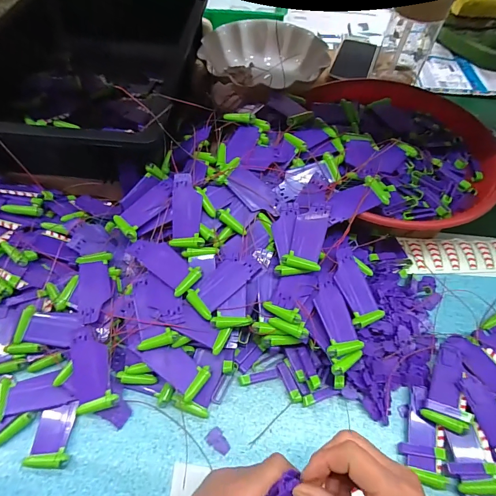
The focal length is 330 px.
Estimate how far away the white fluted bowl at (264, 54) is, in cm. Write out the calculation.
Endpoints: (199, 47), (330, 62)
Physical size ~ 23.9 cm
Size in the image = sqrt((330 - 199)**2 + (62 - 47)**2) = 132 px
Depth = focal length * physical size / size in the image = 330 * 23.9 / 132 = 59.7 cm
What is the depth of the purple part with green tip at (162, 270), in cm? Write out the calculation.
Endpoints: (138, 240), (190, 288)
Physical size ~ 8.3 cm
Size in the image = sqrt((190 - 138)**2 + (288 - 240)**2) = 71 px
Depth = focal length * physical size / size in the image = 330 * 8.3 / 71 = 38.6 cm
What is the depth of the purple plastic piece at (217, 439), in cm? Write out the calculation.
Endpoints: (208, 431), (228, 451)
Physical size ~ 2.9 cm
Size in the image = sqrt((228 - 208)**2 + (451 - 431)**2) = 28 px
Depth = focal length * physical size / size in the image = 330 * 2.9 / 28 = 34.2 cm
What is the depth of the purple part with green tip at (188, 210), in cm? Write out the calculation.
Endpoints: (186, 173), (186, 238)
Physical size ~ 7.9 cm
Size in the image = 238 - 173 = 65 px
Depth = focal length * physical size / size in the image = 330 * 7.9 / 65 = 40.1 cm
